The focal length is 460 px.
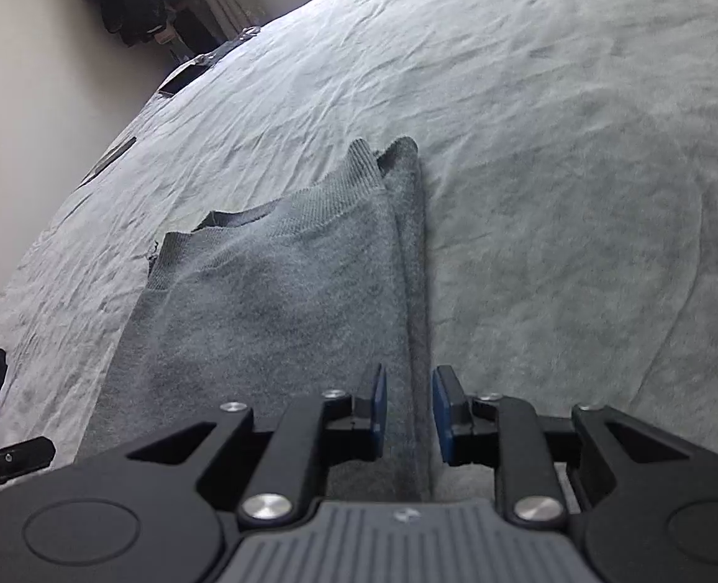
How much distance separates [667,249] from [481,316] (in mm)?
100

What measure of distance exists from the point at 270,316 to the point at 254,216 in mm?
163

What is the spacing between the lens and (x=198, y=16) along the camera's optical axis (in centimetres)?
224.2

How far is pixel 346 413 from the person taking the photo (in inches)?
4.01

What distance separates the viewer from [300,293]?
0.267 meters

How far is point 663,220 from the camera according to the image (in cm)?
19.6

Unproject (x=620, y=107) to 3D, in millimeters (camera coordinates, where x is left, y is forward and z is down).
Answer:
(-178, 263, -126)

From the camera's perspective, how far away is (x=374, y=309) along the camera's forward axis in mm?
219

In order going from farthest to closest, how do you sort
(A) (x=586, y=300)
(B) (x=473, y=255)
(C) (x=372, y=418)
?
(B) (x=473, y=255) → (A) (x=586, y=300) → (C) (x=372, y=418)

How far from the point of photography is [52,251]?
834 millimetres

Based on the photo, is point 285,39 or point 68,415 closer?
point 68,415

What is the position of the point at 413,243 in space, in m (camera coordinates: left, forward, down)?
(-0.031, 0.266, -0.028)

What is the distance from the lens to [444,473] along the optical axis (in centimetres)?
16.3

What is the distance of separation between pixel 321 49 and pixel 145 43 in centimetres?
219.6

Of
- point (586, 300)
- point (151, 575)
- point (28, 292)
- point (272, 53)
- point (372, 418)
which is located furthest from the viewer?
point (272, 53)

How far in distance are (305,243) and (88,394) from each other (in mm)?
265

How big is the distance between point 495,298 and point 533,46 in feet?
1.008

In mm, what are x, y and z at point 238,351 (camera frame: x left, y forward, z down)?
(65, 241, 32)

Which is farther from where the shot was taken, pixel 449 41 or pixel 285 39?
pixel 285 39

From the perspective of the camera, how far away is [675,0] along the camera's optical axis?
1.054ft

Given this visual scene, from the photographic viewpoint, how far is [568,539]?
52 mm

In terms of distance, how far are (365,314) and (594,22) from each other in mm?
389
